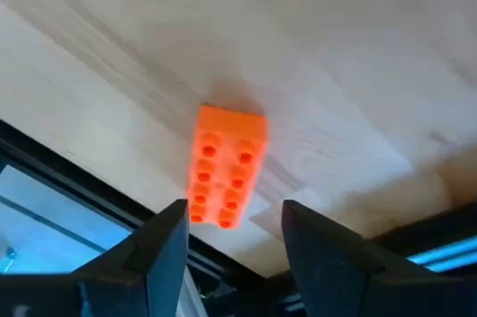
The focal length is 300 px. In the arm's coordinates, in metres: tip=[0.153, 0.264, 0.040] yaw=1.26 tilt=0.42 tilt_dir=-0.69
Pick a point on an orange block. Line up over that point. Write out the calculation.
Orange block: at (226, 165)
Where the gripper would land: (250, 141)
Error right in the picture: about -0.010 m
Error up in the picture: about -0.014 m
Picture right, in the arm's axes = (cos(yaw), sin(yaw)) = (cos(1.26), sin(1.26)) = (0.306, 0.952)
Picture up, in the arm's axes = (-sin(yaw), cos(yaw)) = (-0.952, 0.306)
Move = error right * picture right + error up * picture up = -0.010 * (0.306, 0.952) + (-0.014) * (-0.952, 0.306) = (0.010, -0.014) m
New position = tip + move = (0.153, 0.264) + (0.010, -0.014) = (0.163, 0.250) m
Length of the move = sqrt(0.010^2 + (-0.014)^2) = 0.017 m
Lined up before moving (within 0.02 m)? 0.017 < 0.02, so yes
